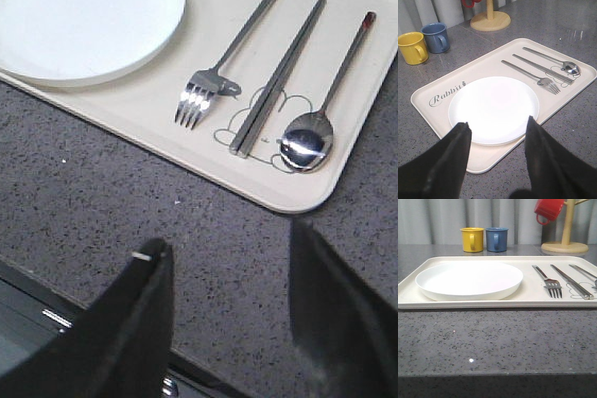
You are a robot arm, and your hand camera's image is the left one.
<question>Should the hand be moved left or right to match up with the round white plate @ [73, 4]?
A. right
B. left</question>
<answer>B</answer>
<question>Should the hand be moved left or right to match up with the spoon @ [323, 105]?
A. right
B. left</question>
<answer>A</answer>
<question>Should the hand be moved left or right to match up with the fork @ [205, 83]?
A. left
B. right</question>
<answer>A</answer>
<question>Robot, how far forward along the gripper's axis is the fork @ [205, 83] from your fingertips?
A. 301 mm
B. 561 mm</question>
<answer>A</answer>
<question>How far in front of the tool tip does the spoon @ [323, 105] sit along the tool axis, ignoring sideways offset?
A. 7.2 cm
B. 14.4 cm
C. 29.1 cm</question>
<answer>C</answer>
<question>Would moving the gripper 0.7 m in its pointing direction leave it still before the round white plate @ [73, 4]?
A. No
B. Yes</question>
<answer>A</answer>
